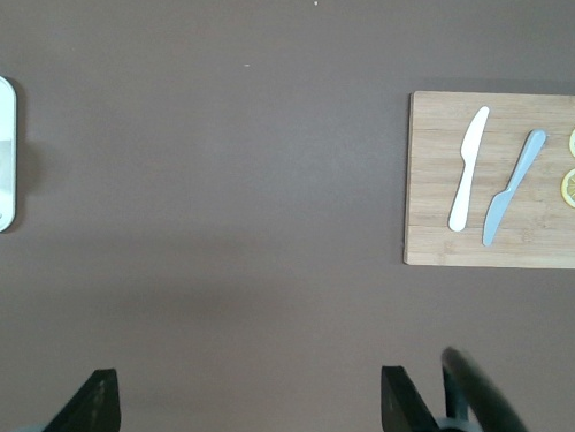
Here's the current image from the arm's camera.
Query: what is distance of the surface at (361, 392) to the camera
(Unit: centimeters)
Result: Roughly 65.3 cm.
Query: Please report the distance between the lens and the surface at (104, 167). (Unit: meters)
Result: Roughly 0.621 m.
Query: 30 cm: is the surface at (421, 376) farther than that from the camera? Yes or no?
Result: Yes.
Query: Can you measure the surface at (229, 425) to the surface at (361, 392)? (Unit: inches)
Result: Roughly 7.9 in.
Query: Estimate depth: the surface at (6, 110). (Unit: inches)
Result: Roughly 23.9 in.
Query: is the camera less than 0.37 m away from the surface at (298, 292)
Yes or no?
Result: No.
